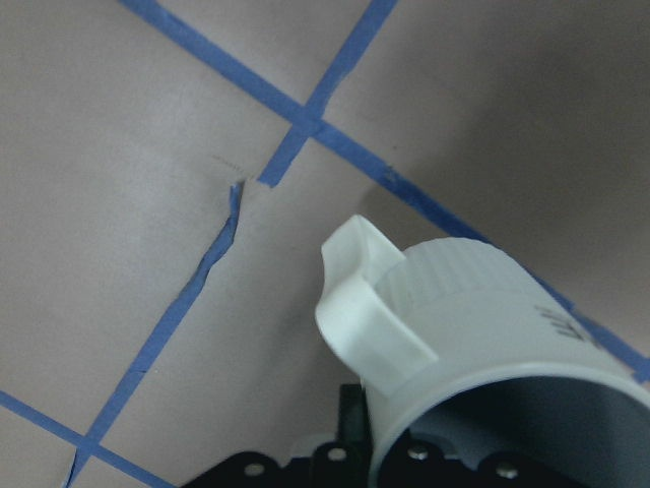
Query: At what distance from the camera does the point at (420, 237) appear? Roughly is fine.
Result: 0.24 metres
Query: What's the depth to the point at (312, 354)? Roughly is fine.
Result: 0.27 metres
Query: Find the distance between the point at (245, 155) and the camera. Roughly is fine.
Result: 0.23 metres
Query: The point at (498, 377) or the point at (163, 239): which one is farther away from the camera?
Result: The point at (163, 239)
